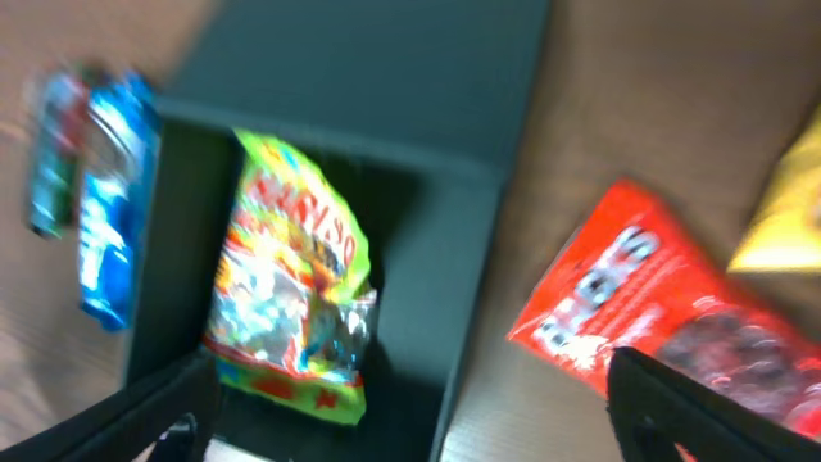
the yellow packet at (779, 248) horizontal offset from tool tip:
Right by 19.1cm.
the Haribo packet at (295, 295) horizontal offset from tool tip:
Left by 7.3cm.
